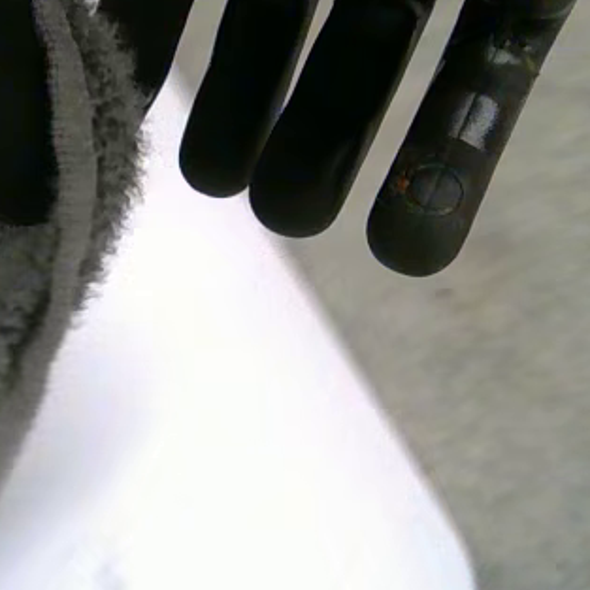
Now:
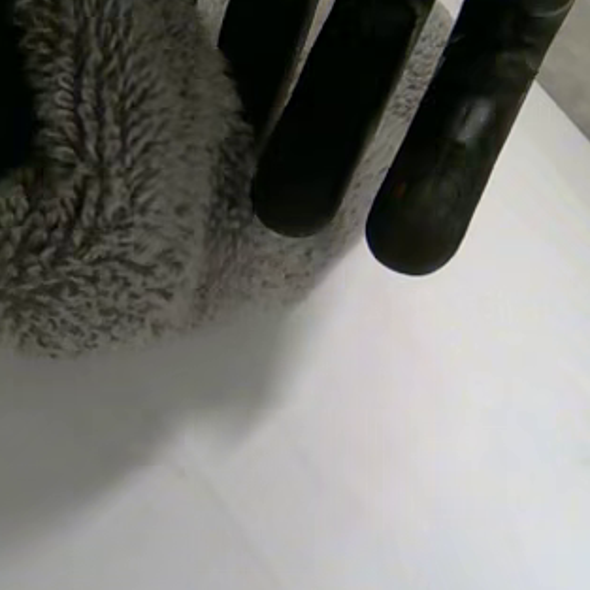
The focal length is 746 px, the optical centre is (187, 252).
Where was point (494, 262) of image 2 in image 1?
[61, 399]
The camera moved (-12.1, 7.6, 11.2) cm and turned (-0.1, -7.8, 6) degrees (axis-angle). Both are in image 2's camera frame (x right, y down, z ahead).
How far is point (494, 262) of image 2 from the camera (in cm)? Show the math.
Match in image 1: (61, 399)
Lens distortion: small
Corrected for the turn = (61, 399) rotated by (0.1, 7.8, -6) degrees = (179, 403)
Shift in x = 179 − 494 = -315 px
Pixels from centre = 179 − 187 = -8 px
Depth = (focal length × move right − pixels from centre × move ahead) ÷ shift = (746 × (-12.1) − (-8) × 11.2) ÷ (-315) = (-9026.6 − (-89.6)) ÷ (-315) = -8937 ÷ (-315) = 28.4 cm
